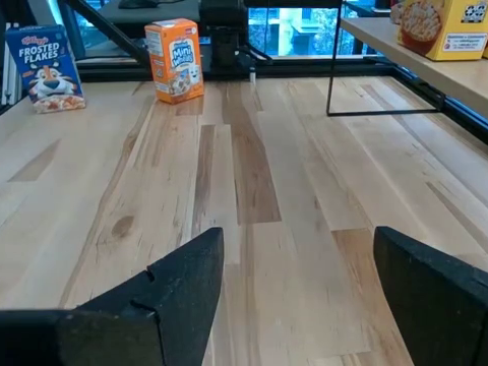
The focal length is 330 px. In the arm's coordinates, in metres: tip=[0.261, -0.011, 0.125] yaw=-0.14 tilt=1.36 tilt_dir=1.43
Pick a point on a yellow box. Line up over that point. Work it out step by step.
Yellow box: at (444, 28)
Spot straight below the gripper: below the image
Error right in the image ≈ 0.125 m
Error up in the image ≈ 0.203 m
Image right, in the arm's axes = (cos(yaw), sin(yaw)) = (cos(-0.14), sin(-0.14)) = (0.990, -0.140)
Image up, in the arm's axes = (-sin(yaw), cos(yaw)) = (0.140, 0.990)
Move = error right · image right + error up · image up = 0.125 · (0.990, -0.140) + 0.203 · (0.140, 0.990) = (0.152, 0.183) m
Target = tip + move = (0.261, -0.011) + (0.152, 0.183) = (0.413, 0.172) m
Distance to move = √(0.152² + 0.183²) = 0.238 m
Lined up before moving (within 0.02 m)? 0.238 ≥ 0.02, so no
